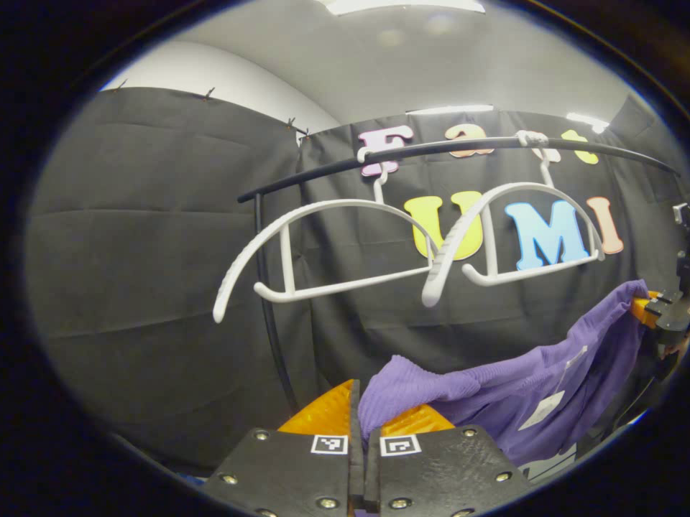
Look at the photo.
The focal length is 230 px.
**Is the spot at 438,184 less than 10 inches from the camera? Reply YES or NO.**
NO

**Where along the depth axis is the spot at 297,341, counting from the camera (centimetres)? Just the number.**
95.4

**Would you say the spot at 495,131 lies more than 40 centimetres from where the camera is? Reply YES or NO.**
YES

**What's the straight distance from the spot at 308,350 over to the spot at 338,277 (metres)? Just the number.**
0.412

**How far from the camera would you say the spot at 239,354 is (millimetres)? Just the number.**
762

